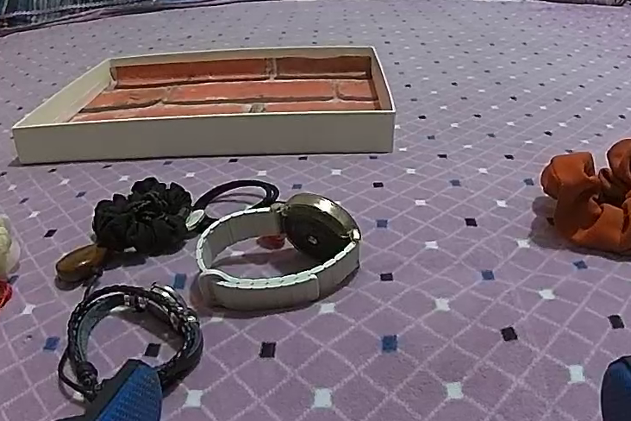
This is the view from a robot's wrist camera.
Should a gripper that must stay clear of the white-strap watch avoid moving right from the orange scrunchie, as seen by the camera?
no

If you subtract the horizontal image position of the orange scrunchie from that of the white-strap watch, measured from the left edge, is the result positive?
no

